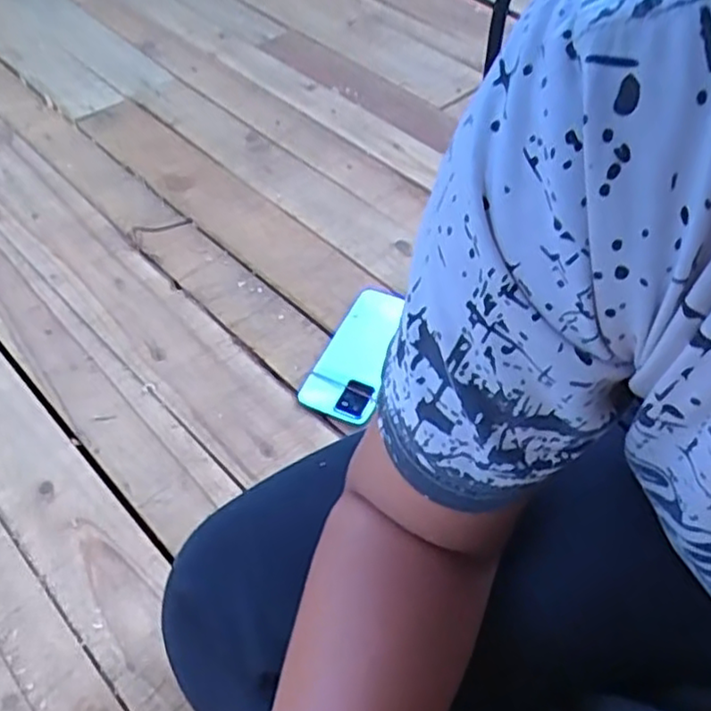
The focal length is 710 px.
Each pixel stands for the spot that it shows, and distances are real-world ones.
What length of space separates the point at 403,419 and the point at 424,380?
0.099 feet

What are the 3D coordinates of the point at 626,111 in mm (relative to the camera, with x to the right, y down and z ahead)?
(79, -71, 208)

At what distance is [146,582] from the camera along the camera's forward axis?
59.0 centimetres

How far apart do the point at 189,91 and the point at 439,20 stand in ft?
1.499

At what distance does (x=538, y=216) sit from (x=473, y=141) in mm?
39

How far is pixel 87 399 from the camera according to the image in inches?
28.00

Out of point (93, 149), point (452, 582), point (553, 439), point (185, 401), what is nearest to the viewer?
point (553, 439)

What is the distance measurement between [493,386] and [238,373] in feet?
1.583

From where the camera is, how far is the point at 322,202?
0.912 m

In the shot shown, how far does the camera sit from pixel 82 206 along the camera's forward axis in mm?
918

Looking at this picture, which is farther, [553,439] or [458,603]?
[458,603]

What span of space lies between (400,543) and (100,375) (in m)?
0.482

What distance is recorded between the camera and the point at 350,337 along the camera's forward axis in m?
0.737

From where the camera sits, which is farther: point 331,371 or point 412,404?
point 331,371

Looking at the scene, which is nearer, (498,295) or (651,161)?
(651,161)

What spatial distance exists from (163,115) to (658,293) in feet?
3.395

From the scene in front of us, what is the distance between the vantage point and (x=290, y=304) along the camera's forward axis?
808mm

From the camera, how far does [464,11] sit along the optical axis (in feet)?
4.136

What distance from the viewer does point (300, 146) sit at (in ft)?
3.221

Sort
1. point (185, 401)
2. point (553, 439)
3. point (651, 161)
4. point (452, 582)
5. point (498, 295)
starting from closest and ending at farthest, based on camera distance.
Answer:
point (651, 161), point (498, 295), point (553, 439), point (452, 582), point (185, 401)

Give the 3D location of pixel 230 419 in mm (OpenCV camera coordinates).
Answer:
(-121, 62, 693)

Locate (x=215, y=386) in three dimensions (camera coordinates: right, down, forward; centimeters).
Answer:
(-14.2, 3.1, 72.7)

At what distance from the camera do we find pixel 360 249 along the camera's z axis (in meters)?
0.851
